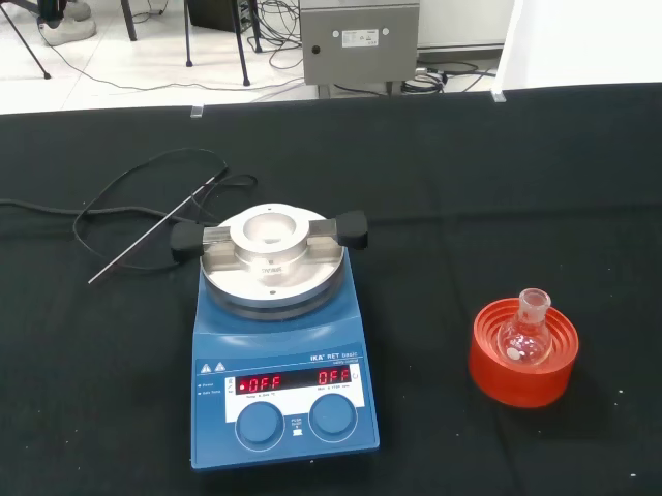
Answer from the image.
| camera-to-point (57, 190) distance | 870 mm |
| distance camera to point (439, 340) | 655 mm |
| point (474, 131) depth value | 975 mm |
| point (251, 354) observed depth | 574 mm |
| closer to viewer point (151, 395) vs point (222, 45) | point (151, 395) |
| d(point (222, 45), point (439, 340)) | 2725 mm |
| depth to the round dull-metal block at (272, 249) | 589 mm |
